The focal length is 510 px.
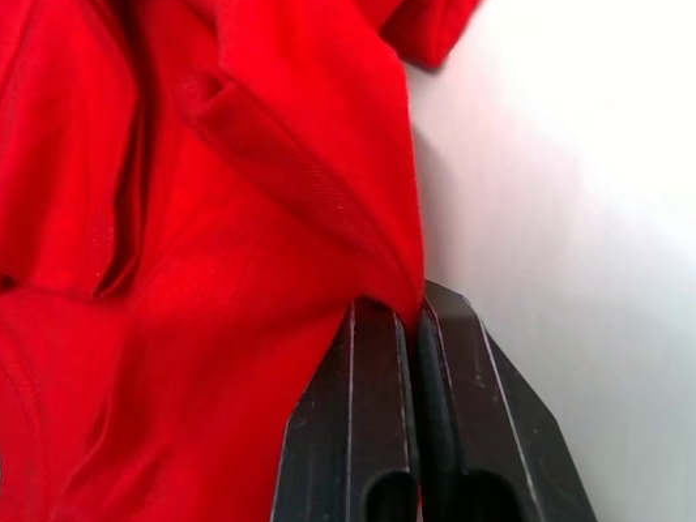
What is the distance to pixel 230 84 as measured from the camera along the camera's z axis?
78mm

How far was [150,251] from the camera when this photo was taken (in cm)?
13.7

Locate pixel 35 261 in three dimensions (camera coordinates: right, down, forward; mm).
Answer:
(-93, 0, 157)

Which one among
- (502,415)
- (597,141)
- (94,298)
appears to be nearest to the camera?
(502,415)

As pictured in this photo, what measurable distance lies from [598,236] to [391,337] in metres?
0.049

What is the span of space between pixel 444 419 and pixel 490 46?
0.082 metres

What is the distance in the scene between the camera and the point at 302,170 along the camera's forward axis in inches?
3.07

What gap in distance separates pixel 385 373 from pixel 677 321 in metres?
0.055

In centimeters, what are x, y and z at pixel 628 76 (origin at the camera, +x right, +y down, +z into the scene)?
(5.3, -3.5, 9.2)

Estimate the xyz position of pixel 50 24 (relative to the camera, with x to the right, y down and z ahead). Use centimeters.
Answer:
(-9.0, -7.2, 15.5)

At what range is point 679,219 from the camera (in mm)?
85

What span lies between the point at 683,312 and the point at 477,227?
0.040 metres

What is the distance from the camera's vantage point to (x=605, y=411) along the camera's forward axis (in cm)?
8.9

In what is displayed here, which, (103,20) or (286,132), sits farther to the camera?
(103,20)

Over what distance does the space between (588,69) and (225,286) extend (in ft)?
0.274

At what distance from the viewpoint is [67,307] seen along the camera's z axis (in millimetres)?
154

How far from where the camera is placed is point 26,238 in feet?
0.513

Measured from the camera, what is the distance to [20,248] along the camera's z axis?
15.6 centimetres

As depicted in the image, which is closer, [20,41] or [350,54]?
[350,54]

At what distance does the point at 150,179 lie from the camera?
144 mm

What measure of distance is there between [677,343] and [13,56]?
0.647 feet

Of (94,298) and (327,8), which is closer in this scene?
(327,8)

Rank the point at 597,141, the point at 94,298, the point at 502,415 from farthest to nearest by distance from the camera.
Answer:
the point at 94,298 > the point at 597,141 > the point at 502,415
